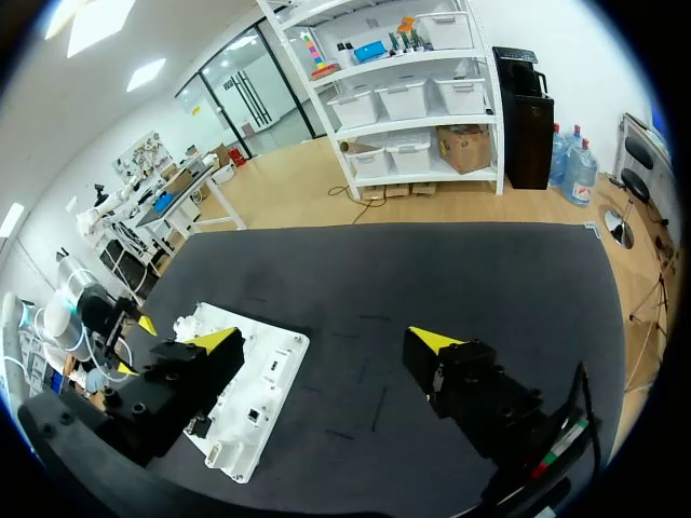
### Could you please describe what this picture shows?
A wide-angle view shows black gripper jaws with yellow tips over a dark table holding a white panel-like part, with storage shelves, water bottles and other robotic equipment in the room beyond.

### Need depth of the spot at x=314, y=70 from the camera. Answer in m.
1.11

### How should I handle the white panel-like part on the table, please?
Grip it gently by its edge and keep it level, avoiding pressure on the raised details on its surface.

### From the camera, how far is the board at x=248, y=389 (m)?
0.27

### Q: distance between the board at x=248, y=389 and the spot at x=364, y=139 (m)?
1.66

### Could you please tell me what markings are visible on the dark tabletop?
Several short, dark lines.

